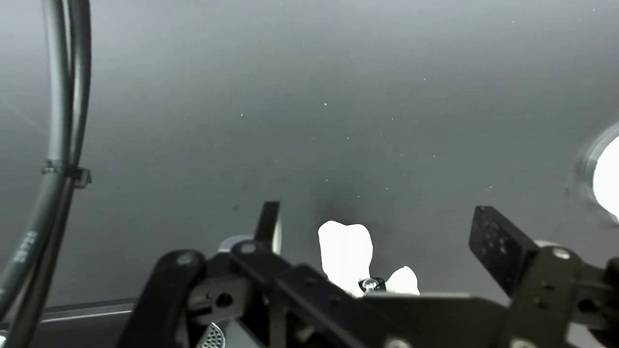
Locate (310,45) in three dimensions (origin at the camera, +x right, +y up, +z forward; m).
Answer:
(-0.002, 0.180, 0.490)

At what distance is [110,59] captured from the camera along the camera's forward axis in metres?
0.487

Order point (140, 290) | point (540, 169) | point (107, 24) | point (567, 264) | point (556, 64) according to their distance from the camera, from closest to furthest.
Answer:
point (567, 264) < point (107, 24) < point (556, 64) < point (540, 169) < point (140, 290)

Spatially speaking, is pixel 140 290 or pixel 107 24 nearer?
pixel 107 24

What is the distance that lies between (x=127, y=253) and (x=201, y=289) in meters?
0.546

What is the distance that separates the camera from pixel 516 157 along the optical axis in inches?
21.45

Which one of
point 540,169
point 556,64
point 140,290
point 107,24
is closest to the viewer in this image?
point 107,24

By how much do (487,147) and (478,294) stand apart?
260mm

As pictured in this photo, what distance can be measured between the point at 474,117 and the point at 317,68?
0.795 feet

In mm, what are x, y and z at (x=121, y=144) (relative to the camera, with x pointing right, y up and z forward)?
(-280, 46, 522)

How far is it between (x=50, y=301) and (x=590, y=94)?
2.988 ft

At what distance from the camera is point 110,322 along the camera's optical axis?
583 millimetres

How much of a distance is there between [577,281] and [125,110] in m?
0.545

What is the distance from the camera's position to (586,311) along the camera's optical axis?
0.114m

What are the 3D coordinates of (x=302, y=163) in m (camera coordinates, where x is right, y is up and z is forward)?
(-0.013, 0.019, 0.538)

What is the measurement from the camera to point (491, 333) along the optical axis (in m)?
0.083

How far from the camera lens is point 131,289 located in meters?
0.594

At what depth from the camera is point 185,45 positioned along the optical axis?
1.590 ft

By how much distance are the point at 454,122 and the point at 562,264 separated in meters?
0.451

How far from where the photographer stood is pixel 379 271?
0.595 meters

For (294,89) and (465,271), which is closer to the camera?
(294,89)

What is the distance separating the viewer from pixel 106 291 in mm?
594

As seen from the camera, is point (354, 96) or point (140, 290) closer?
point (354, 96)
